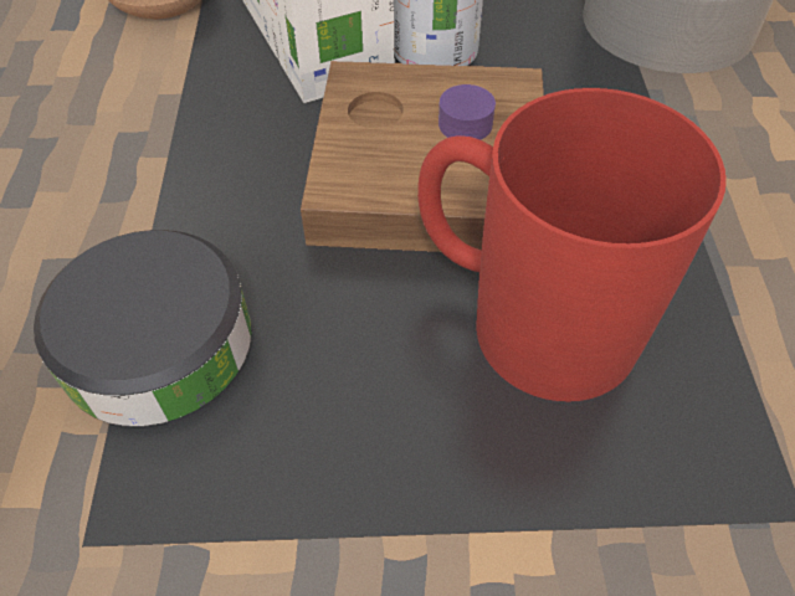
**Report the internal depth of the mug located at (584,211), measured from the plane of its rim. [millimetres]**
Around 99 millimeters.

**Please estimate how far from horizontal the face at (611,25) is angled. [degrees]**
Around 90°.

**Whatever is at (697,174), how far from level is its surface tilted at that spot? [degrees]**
Around 90°.

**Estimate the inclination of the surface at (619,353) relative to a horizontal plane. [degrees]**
Around 88°.

